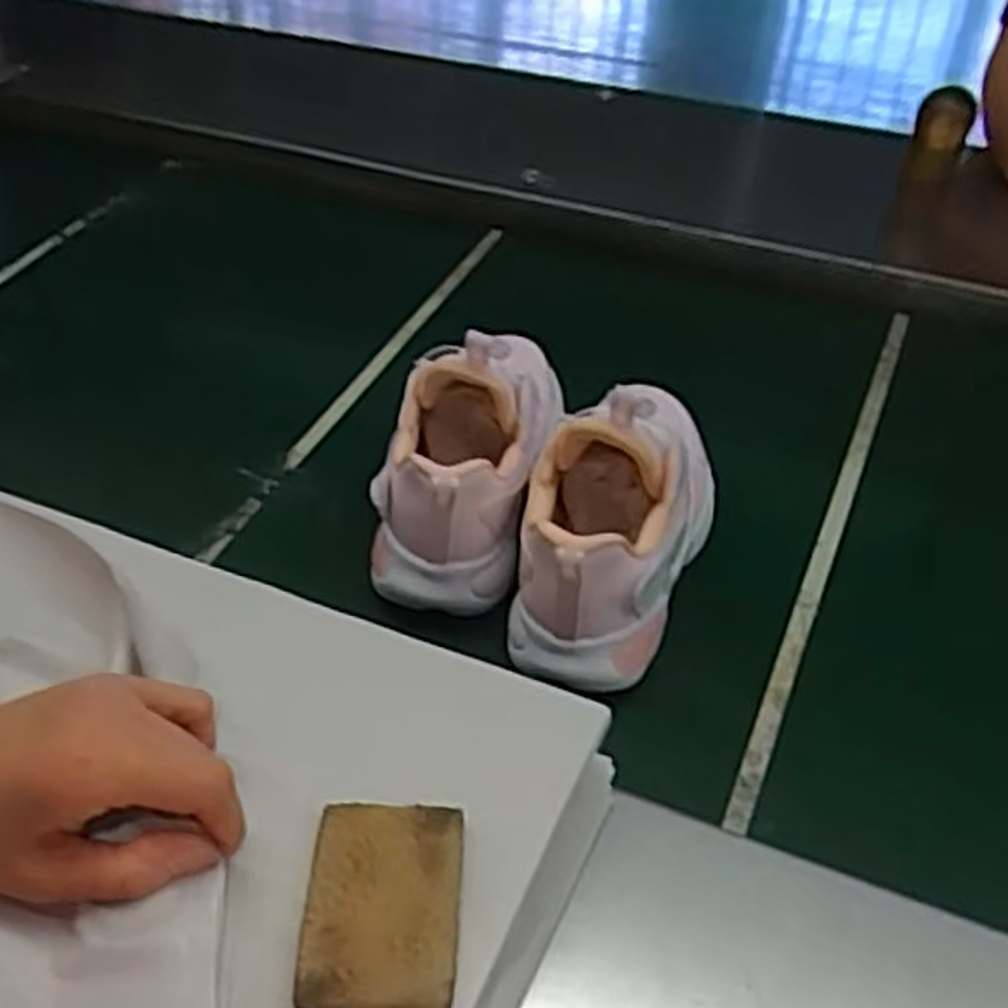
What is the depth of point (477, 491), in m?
0.558
